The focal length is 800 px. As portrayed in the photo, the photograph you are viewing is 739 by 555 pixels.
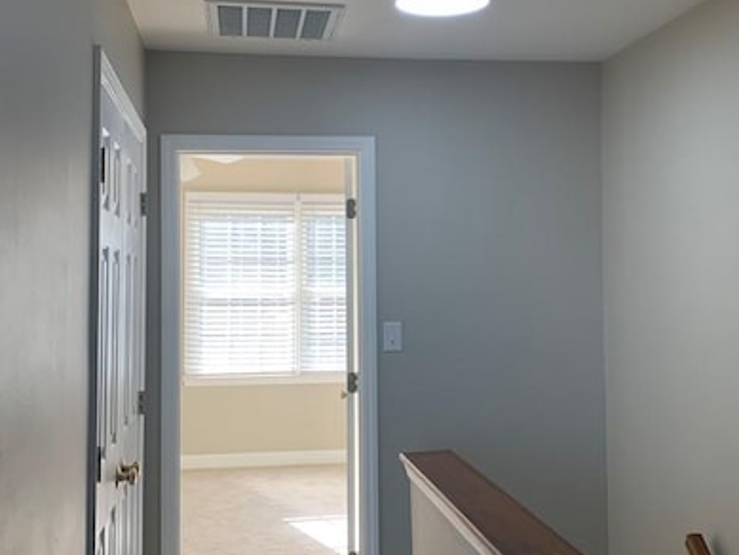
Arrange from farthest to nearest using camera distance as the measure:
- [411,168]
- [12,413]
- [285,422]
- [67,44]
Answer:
[285,422], [411,168], [67,44], [12,413]

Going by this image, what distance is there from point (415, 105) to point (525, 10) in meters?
0.75

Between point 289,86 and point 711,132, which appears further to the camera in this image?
point 289,86

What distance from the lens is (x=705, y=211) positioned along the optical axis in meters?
2.78

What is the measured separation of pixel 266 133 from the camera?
10.9 ft

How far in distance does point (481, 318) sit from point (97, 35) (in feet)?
6.63

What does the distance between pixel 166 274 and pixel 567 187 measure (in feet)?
5.81

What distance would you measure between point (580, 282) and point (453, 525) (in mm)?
1741

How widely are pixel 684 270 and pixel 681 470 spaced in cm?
73

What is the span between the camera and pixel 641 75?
10.5 feet

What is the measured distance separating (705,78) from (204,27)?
1807 millimetres

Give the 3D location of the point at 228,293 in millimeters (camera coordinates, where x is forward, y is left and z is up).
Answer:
(6415, 1123, -125)

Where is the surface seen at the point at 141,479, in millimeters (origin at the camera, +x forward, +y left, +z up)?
(3128, 880, -779)

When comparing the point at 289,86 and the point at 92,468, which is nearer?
the point at 92,468

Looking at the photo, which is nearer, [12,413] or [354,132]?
[12,413]

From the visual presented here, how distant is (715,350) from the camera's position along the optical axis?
273 centimetres

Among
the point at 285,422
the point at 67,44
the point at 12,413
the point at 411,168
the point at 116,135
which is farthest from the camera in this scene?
the point at 285,422

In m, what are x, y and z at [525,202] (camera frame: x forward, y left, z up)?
(3.51, -0.69, 0.33)

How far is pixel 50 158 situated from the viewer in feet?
5.06

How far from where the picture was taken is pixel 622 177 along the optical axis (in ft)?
11.1

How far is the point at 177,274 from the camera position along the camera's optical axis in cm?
324

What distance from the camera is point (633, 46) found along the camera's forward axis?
325 cm

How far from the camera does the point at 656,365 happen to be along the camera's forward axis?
313 cm
